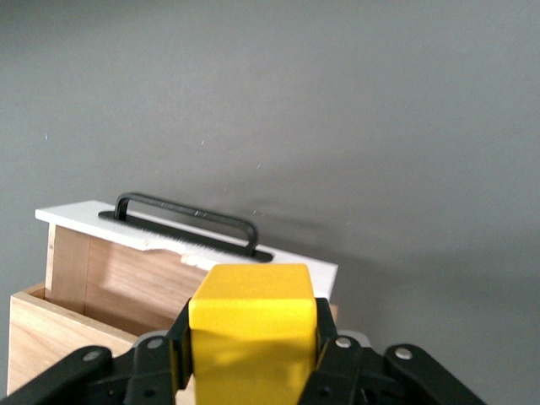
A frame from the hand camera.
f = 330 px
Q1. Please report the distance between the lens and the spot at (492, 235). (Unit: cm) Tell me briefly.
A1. It's roughly 40.1cm from the lens.

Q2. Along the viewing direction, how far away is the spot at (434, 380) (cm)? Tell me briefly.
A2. Somewhere near 9.4cm.

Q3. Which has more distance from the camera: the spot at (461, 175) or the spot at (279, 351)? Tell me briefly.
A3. The farther one is the spot at (461, 175).

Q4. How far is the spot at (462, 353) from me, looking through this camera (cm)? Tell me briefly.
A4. Close to 43.0cm.

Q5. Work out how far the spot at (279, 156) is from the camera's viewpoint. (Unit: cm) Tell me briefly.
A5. It's 45.2cm away.

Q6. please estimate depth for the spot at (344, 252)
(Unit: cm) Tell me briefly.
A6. Roughly 45.0cm.

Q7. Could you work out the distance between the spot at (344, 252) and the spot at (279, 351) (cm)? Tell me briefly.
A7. roughly 33.5cm

